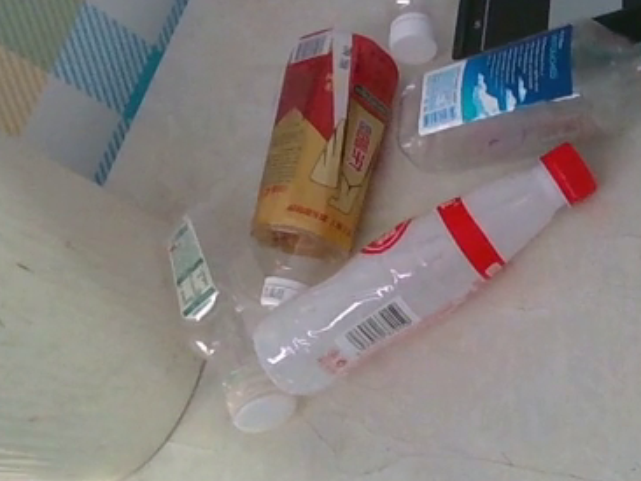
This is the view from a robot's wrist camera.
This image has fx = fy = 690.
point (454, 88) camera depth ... 37.2 centimetres
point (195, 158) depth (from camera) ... 63.0 centimetres
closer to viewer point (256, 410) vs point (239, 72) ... Point (256, 410)
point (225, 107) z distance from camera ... 62.9 centimetres
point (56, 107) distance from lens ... 74.8 centimetres
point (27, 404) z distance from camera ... 42.9 centimetres
